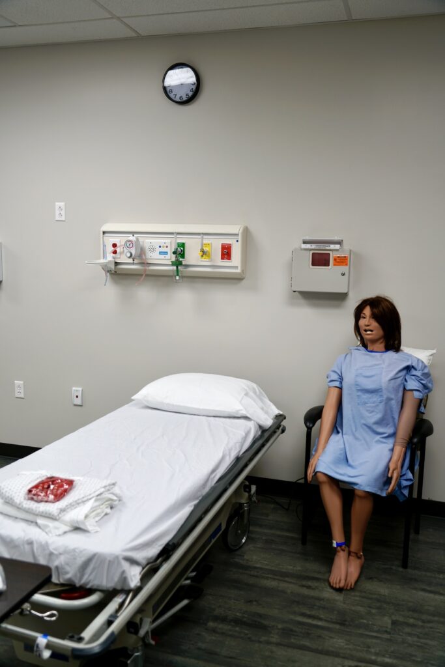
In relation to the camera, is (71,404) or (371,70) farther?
(71,404)

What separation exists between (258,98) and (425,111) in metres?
0.86

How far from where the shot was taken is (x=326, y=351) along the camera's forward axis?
3.10 m

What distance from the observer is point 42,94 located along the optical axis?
340cm

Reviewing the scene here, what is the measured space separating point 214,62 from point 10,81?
1.30 m

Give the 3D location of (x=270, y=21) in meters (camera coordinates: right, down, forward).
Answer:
(0.24, -1.59, 2.90)

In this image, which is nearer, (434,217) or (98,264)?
(434,217)

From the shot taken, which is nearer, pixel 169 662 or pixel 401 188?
pixel 169 662

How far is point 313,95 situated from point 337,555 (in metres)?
2.27

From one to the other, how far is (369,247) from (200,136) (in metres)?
1.12

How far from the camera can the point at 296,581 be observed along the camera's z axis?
2.40 m

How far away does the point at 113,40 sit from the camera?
10.6 feet

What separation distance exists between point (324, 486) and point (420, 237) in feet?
4.41

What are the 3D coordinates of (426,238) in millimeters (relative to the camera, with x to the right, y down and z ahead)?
(1033, -480, 2881)

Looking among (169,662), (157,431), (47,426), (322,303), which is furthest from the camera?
(47,426)

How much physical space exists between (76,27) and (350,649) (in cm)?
321

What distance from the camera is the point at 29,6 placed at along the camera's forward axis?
2.79 meters

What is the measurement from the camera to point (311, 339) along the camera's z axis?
122 inches

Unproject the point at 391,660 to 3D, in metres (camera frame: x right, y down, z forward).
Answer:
(0.57, 1.11, 1.93)

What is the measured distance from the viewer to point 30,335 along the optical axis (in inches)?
142

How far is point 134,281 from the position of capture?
337 cm

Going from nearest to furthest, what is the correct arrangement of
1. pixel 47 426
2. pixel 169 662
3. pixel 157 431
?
pixel 169 662
pixel 157 431
pixel 47 426

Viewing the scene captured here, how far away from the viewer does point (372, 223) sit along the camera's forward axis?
116 inches
